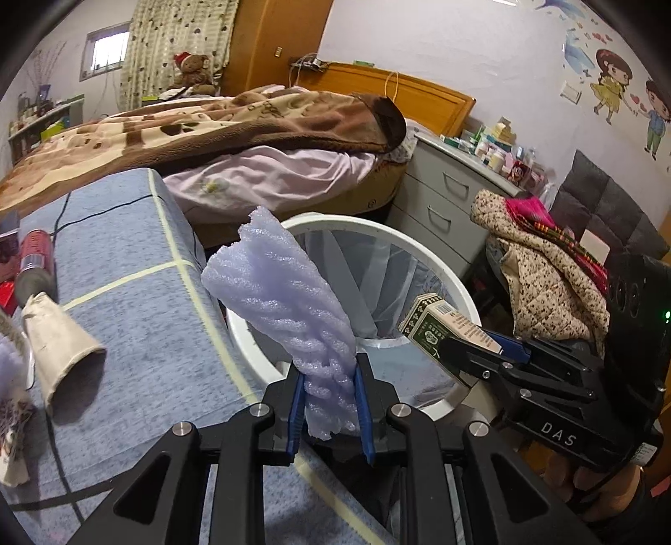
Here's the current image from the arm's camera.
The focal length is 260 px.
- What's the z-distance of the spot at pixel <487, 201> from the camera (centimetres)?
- 53.8 cm
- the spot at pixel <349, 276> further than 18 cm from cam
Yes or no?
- Yes
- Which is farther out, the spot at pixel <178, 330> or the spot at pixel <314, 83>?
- The spot at pixel <314, 83>
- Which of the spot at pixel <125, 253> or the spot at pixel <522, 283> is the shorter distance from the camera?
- The spot at pixel <125, 253>
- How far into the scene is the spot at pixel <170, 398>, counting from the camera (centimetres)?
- 12.8 cm
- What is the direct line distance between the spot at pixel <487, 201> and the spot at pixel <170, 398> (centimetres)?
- 70.8 cm
